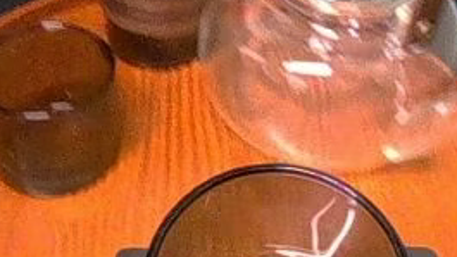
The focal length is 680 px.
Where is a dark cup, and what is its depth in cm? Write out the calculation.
Location: (43, 81)
Opposite edges: (33, 27), (71, 190)
Size in pixels = sqrt((71 - 33)^2 + (190 - 27)^2) = 167 px
True size: about 8.4 cm
Distance = focal length * true size / size in pixels = 680 * 8.4 / 167 = 34.2 cm
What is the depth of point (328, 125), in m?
0.330
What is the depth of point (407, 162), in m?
0.368
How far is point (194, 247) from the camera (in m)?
0.186
